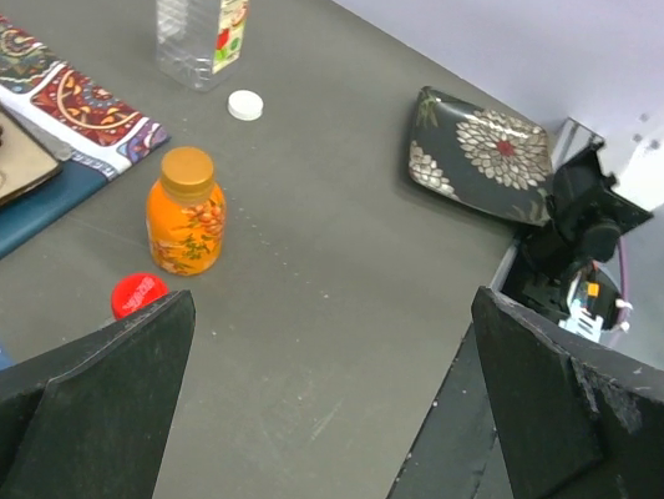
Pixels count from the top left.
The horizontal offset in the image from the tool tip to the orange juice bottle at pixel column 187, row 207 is 0.111 meters left.
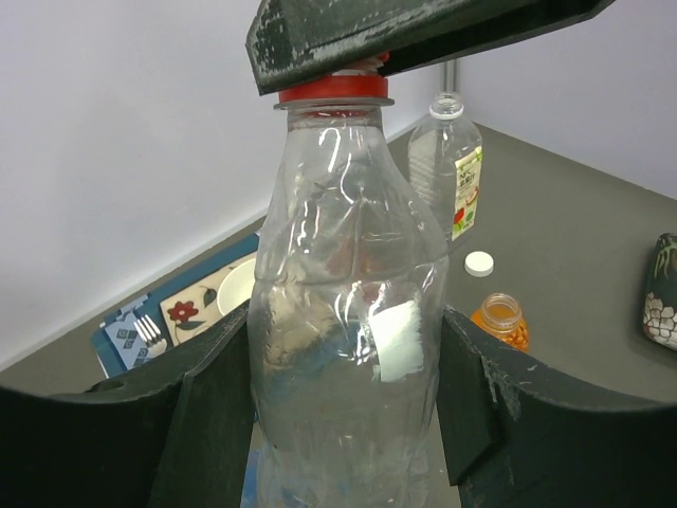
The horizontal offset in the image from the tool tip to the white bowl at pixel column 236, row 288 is 0.152 meters left.
